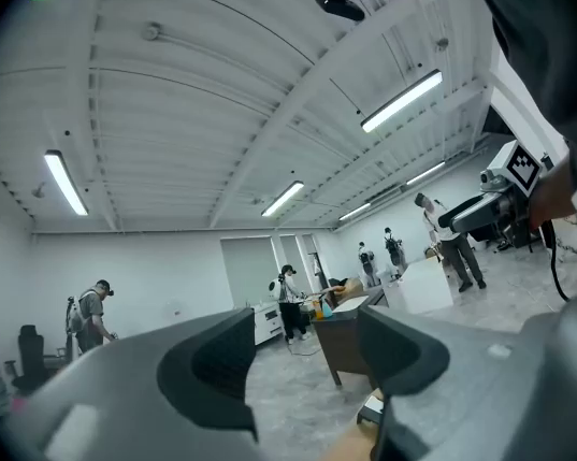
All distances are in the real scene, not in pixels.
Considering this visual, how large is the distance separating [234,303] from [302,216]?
280.7 cm

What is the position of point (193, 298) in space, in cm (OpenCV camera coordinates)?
(-181.4, 128.4, 275.5)

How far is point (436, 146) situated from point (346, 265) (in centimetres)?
427.9

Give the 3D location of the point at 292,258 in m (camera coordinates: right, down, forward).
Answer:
(0.124, 0.845, 4.810)

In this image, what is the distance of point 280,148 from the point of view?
2098 millimetres

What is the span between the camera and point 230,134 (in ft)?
5.46

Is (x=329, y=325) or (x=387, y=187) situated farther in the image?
(x=387, y=187)

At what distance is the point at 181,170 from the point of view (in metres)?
1.91

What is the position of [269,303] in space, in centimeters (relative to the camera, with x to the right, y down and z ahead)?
(-45.2, 164.7, 346.6)

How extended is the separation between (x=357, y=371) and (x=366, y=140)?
304.8 cm

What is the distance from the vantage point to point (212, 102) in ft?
4.04

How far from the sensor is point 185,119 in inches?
51.04

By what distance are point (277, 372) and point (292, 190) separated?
2.73 m

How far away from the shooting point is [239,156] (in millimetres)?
2033

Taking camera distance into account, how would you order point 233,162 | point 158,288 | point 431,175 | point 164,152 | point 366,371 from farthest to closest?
point 431,175 → point 158,288 → point 233,162 → point 164,152 → point 366,371

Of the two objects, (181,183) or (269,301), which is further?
(269,301)

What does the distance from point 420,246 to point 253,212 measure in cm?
479.7

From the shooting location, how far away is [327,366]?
159.3 cm

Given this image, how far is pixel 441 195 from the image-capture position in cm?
346.4

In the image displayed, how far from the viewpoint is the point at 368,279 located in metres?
4.81

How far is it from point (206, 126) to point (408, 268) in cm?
413.3

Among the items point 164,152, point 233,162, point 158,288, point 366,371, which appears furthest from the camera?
point 158,288

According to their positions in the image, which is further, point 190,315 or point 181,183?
point 190,315
